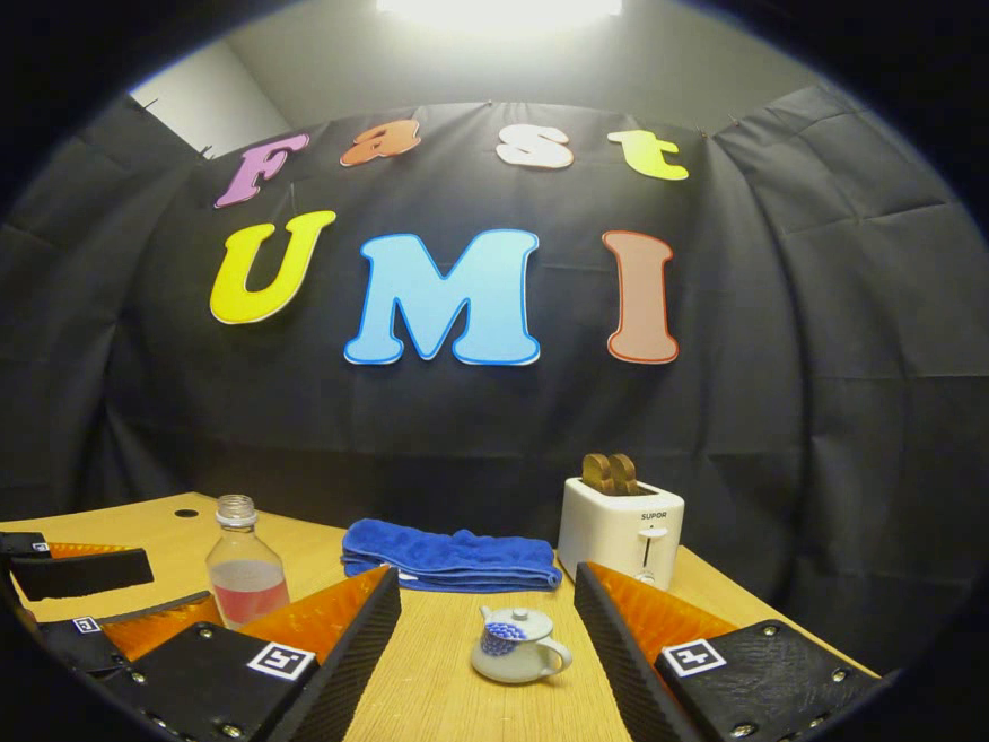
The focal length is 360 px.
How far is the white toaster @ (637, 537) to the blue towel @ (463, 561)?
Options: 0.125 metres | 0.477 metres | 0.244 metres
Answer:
0.244 metres
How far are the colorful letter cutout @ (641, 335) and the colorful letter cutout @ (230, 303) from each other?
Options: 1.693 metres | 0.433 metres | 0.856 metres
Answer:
0.856 metres
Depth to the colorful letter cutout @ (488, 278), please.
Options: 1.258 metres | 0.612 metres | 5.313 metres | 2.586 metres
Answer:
0.612 metres
